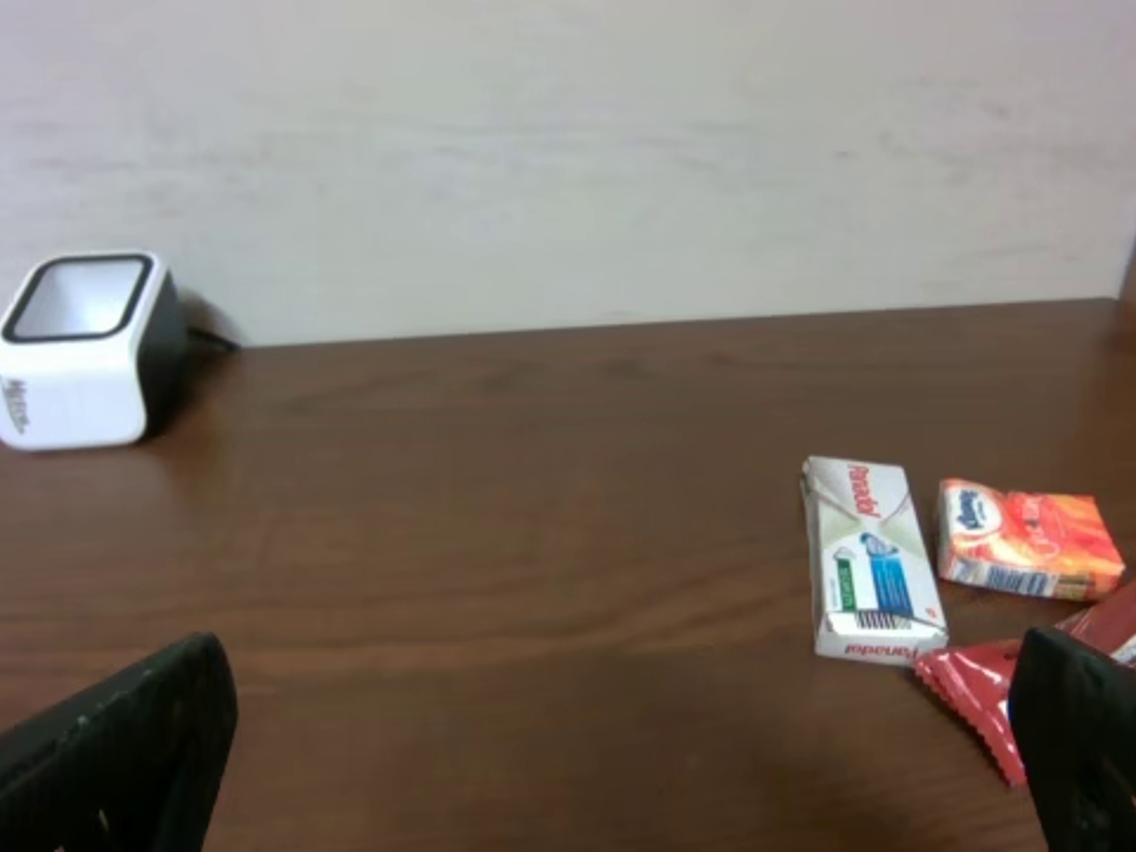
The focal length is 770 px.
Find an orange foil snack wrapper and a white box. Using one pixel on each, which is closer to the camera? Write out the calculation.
Orange foil snack wrapper: at (1028, 545), depth ~ 34.8 cm
White box: at (881, 618), depth ~ 31.3 cm
Comparison: 31.3 < 34.8
Closer: white box
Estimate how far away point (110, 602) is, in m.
0.353
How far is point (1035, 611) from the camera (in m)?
0.343
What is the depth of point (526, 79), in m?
0.529
